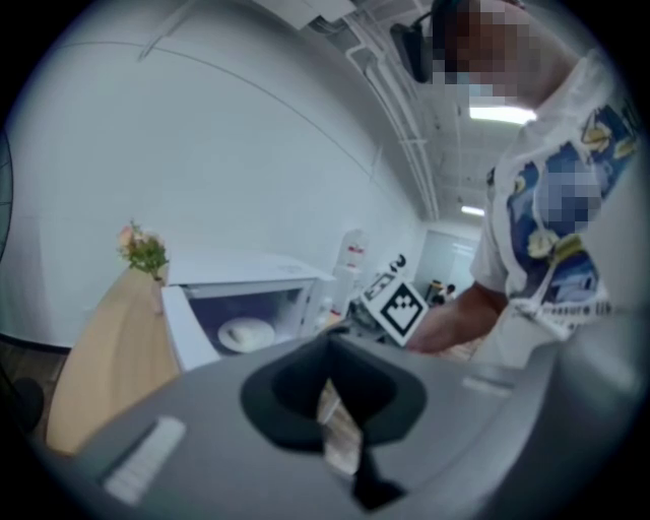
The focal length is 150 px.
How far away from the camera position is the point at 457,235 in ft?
11.44

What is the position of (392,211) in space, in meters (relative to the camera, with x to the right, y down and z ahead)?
(1.169, -0.840, 2.504)

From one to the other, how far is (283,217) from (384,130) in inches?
83.20

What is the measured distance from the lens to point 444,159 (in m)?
2.55

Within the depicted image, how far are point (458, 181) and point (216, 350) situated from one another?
4849 mm

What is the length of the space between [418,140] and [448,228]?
332.9 centimetres

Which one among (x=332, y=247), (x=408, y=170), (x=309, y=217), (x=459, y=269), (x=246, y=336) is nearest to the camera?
(x=246, y=336)

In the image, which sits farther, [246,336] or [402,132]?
[402,132]

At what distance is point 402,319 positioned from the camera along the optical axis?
172 mm

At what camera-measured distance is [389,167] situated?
6.926 ft

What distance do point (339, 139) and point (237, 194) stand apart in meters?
1.17

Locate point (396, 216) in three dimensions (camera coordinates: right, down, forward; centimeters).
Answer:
(132.6, -80.3, 267.5)

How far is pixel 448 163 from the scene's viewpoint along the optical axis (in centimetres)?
256.5

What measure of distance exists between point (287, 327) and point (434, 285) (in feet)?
14.18

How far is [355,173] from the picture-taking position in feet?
5.35

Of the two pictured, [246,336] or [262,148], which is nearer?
[246,336]

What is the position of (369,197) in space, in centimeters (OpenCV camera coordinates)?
(57.5, -82.7, 191.8)

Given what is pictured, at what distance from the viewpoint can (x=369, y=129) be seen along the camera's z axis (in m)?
1.59

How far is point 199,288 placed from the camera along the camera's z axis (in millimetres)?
213

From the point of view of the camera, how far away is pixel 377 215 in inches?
85.29

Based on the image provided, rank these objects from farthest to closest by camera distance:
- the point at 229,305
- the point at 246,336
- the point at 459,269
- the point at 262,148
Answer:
the point at 459,269 > the point at 262,148 > the point at 229,305 > the point at 246,336

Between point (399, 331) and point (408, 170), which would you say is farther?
point (408, 170)

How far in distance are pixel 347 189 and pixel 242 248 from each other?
4.074ft
